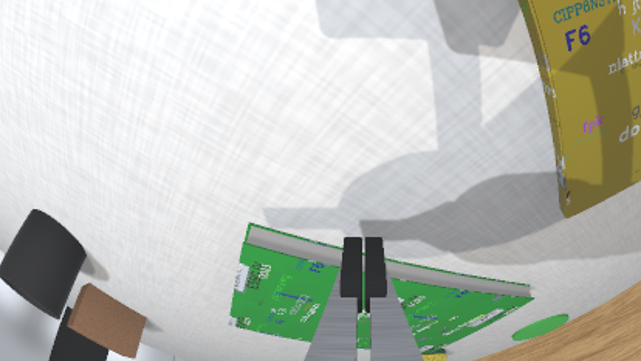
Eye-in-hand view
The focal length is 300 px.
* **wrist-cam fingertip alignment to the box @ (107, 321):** 335 millimetres to the left / 182 millimetres down
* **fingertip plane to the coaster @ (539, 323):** 97 millimetres
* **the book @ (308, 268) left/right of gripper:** left
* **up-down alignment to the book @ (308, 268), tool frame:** 26 millimetres down
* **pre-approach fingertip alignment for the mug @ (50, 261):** 272 millimetres to the left / 35 millimetres down
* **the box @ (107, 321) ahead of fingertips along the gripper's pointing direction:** 44 millimetres
